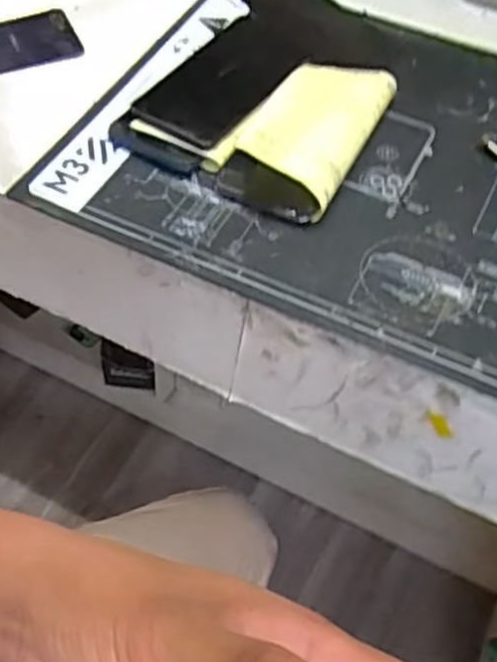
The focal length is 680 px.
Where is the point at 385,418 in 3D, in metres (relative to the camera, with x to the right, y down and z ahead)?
(0.090, 0.061, 0.455)

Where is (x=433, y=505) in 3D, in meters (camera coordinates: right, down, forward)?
(0.312, 0.301, 1.147)

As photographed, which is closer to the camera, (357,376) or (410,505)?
(357,376)

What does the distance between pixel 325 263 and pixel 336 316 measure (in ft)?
0.140

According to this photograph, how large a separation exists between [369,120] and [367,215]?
0.259 feet

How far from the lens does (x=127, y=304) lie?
0.500m

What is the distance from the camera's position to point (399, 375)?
0.421 metres

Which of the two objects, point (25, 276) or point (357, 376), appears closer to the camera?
point (357, 376)

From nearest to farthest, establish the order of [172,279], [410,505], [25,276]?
[172,279] → [25,276] → [410,505]

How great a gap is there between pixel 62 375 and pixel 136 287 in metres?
0.828

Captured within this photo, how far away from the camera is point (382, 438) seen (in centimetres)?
47.1

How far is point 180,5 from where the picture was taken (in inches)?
25.18

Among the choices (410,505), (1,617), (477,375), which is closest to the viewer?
(1,617)

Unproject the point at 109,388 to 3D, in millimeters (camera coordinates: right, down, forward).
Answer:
(-258, 111, 1226)

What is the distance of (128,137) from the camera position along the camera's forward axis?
1.665 feet

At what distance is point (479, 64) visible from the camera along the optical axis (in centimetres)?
61.9

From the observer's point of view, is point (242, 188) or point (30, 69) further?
point (30, 69)

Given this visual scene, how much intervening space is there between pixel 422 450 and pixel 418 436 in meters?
0.016

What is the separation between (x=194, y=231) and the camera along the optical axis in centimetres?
46.4

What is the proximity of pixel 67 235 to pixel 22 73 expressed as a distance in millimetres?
170

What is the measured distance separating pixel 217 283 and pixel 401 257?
122 millimetres

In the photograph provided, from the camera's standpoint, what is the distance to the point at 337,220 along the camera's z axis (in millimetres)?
485

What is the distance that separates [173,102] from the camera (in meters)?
0.530
